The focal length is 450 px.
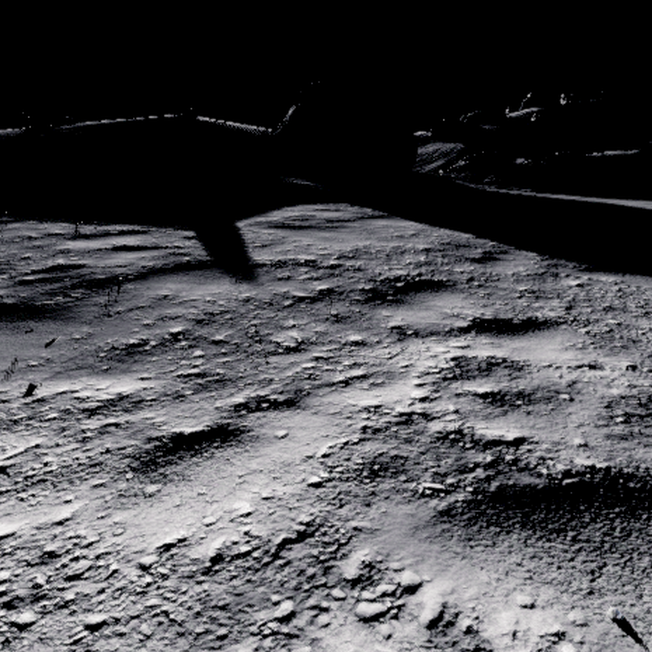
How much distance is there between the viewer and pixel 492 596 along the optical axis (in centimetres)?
100

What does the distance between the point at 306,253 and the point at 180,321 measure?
217 cm

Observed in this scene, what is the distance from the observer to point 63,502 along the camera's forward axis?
4.51 ft

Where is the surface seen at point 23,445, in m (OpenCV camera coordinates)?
(-1.18, 0.47, 1.77)

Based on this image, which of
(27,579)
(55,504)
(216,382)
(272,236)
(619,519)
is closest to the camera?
(27,579)

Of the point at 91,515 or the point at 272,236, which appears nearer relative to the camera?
the point at 91,515

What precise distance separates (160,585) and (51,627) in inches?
8.5

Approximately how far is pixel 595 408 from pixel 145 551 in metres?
1.84

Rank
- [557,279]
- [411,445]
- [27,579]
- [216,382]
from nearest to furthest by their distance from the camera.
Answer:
[27,579] → [411,445] → [216,382] → [557,279]

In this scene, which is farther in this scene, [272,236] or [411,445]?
[272,236]

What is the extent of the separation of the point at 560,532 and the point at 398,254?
4.15 meters

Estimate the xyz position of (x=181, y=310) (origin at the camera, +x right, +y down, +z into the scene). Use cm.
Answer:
(-110, -11, 345)

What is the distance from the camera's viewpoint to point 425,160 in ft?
208

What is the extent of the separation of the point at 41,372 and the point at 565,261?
4934 mm

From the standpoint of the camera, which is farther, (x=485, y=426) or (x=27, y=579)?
(x=485, y=426)

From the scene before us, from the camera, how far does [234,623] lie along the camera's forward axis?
93 centimetres

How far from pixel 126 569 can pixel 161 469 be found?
47 centimetres

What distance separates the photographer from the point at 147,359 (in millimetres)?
2747

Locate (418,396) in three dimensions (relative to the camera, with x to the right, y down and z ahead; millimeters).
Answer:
(426, 323, 2033)

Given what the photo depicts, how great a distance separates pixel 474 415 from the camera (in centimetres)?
186

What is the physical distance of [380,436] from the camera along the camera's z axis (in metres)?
1.68

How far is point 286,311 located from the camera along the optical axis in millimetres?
3401

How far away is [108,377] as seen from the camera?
252 centimetres
